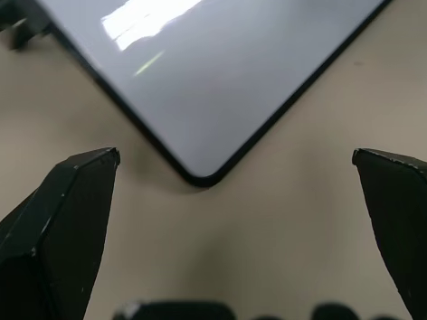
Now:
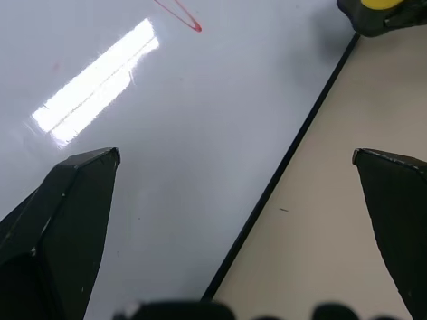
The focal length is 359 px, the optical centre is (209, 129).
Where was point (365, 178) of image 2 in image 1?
on the gripper
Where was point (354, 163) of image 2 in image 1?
on the gripper
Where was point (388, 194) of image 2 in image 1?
on the gripper
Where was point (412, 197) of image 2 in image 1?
on the gripper
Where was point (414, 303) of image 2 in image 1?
on the gripper
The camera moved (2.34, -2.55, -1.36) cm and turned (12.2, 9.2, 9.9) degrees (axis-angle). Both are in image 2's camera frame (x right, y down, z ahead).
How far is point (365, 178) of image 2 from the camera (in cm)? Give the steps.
Match in image 1: it moves with the camera, so can't triangulate
Depth ≈ 9.9 cm
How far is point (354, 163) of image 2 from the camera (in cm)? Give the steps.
Match in image 1: it moves with the camera, so can't triangulate
Depth ≈ 10.8 cm
